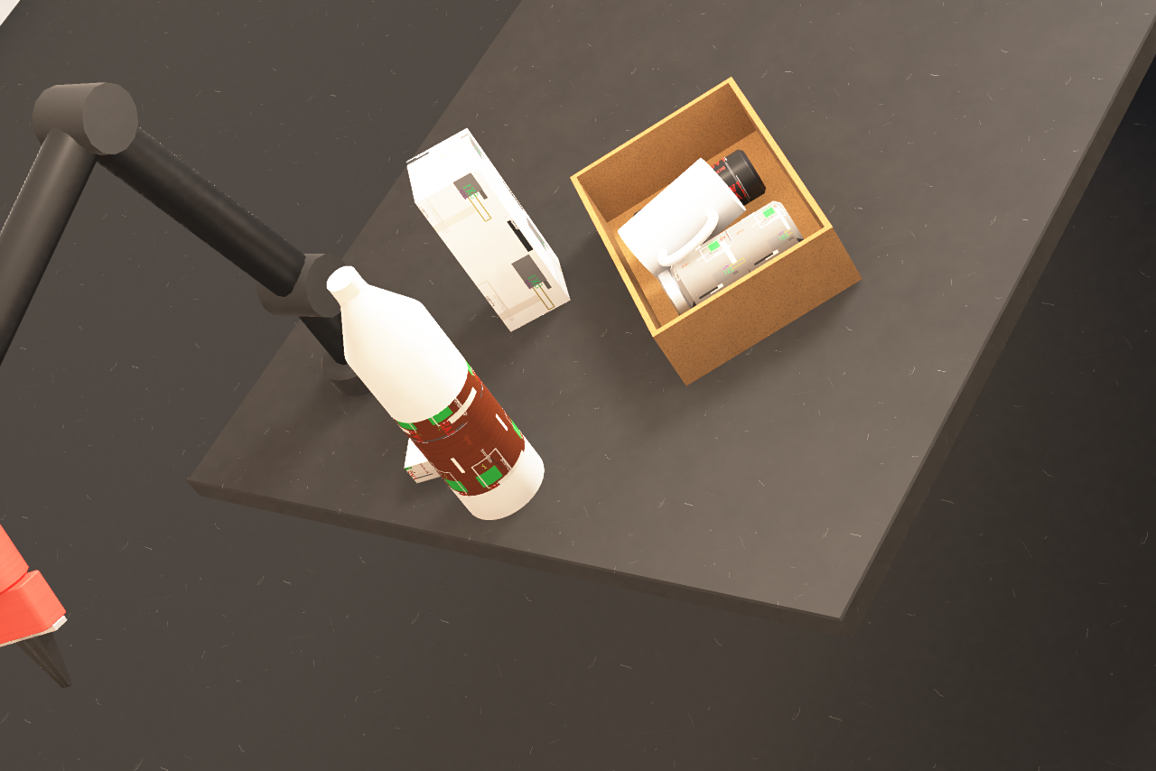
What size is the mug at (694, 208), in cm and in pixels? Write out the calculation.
True span ~ 11.4 cm
Edge pixels: (637, 258), (725, 182)
Apparent span = sqrt((725 - 637)**2 + (258 - 182)**2) = 116 px
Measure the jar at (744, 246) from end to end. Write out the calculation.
True span ~ 14.1 cm
Edge pixels: (667, 294), (791, 218)
Apparent span = sqrt((791 - 667)**2 + (294 - 218)**2) = 145 px
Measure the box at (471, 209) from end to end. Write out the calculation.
True span ~ 21.5 cm
Edge pixels: (429, 149), (544, 313)
Apparent span = sqrt((544 - 429)**2 + (313 - 149)**2) = 200 px
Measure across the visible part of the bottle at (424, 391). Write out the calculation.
True span ~ 8.7 cm
Edge pixels: (392, 417), (465, 360)
Apparent span = sqrt((465 - 392)**2 + (417 - 360)**2) = 93 px
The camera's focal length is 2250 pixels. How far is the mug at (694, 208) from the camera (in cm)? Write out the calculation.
Depth = focal length * true span / apparent span = 2250 * 11.4 / 116 = 221.1 cm
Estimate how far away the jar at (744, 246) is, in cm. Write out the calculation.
Depth = focal length * true span / apparent span = 2250 * 14.1 / 145 = 218.8 cm
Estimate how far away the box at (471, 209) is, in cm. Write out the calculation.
Depth = focal length * true span / apparent span = 2250 * 21.5 / 200 = 241.9 cm
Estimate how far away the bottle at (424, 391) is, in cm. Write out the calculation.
Depth = focal length * true span / apparent span = 2250 * 8.7 / 93 = 210.5 cm
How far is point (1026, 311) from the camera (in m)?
3.172
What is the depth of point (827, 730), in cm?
286.0
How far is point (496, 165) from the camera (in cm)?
259.7
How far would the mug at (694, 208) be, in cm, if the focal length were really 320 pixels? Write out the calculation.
Depth = focal length * true span / apparent span = 320 * 11.4 / 116 = 31.4 cm
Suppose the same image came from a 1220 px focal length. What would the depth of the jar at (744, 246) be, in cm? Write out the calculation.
Depth = focal length * true span / apparent span = 1220 * 14.1 / 145 = 118.6 cm
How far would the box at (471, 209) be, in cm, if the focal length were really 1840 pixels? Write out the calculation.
Depth = focal length * true span / apparent span = 1840 * 21.5 / 200 = 197.8 cm
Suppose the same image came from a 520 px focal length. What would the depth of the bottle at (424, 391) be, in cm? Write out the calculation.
Depth = focal length * true span / apparent span = 520 * 8.7 / 93 = 48.6 cm
